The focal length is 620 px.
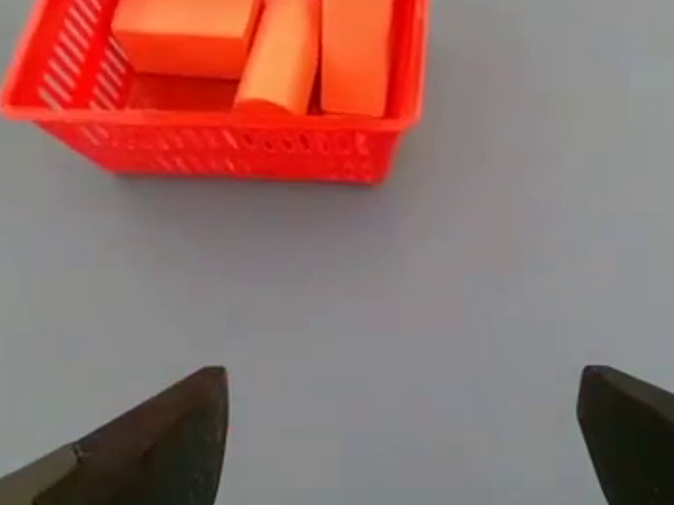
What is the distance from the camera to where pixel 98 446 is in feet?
0.24

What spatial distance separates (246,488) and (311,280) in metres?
0.08

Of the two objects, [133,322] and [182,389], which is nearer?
[182,389]

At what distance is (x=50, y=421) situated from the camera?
8.89 inches

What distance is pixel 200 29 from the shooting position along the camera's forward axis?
0.832ft

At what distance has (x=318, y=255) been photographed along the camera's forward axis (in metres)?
0.24

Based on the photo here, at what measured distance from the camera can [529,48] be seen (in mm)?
274

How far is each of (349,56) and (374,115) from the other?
25 mm

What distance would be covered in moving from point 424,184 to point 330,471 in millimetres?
117

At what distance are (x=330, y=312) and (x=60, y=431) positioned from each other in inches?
4.26

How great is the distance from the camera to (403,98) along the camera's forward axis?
0.707 feet

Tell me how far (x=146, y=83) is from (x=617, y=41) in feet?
0.69

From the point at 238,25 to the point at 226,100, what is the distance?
36mm

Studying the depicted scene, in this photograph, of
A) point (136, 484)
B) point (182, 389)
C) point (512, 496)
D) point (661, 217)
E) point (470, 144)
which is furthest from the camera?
point (470, 144)

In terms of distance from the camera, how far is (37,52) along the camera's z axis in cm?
23.4

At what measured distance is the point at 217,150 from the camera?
23.1 cm

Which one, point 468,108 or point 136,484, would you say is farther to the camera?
point 468,108

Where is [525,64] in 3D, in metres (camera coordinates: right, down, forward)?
(0.082, -0.081, 0.271)

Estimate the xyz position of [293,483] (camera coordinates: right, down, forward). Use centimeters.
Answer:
(-1.5, 7.9, 20.8)

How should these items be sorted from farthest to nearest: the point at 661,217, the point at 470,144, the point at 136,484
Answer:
the point at 470,144, the point at 661,217, the point at 136,484

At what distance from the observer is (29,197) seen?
0.27 metres

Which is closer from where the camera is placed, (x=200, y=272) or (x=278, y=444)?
(x=278, y=444)

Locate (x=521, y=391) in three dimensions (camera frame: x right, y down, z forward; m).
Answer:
(0.064, 0.049, 0.213)
